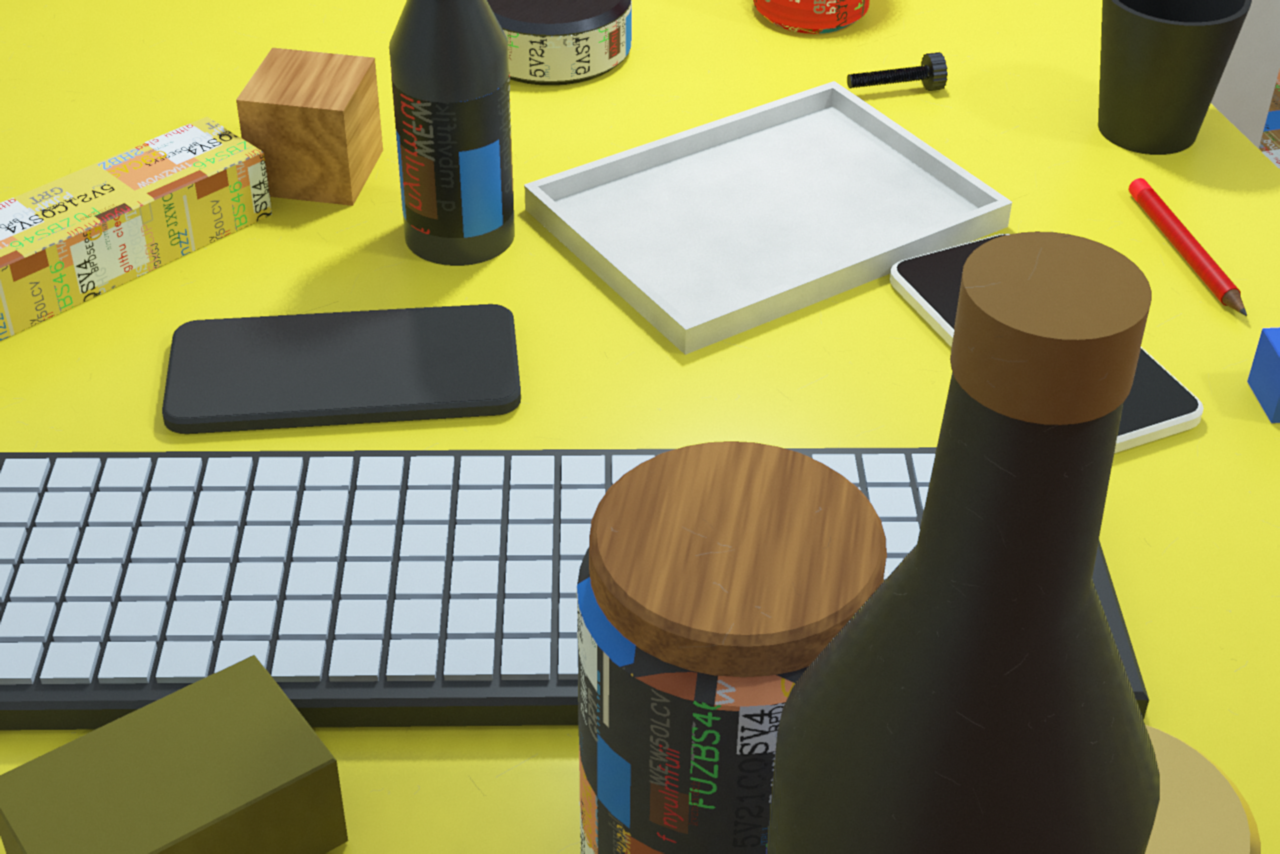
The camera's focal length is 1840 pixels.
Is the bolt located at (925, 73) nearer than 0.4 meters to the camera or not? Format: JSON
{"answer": false}
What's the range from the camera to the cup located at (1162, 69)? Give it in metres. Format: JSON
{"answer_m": 0.865}
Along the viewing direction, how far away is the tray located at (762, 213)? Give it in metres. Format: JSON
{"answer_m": 0.851}
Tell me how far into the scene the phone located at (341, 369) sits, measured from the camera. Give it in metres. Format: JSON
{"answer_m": 0.749}
